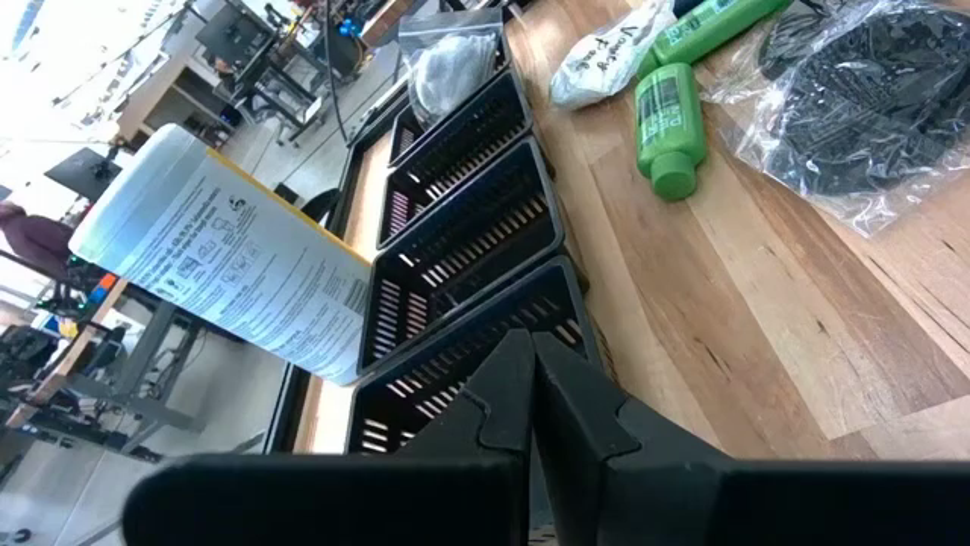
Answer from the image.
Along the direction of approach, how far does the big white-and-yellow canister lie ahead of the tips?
8.3 in
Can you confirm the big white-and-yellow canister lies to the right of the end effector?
No
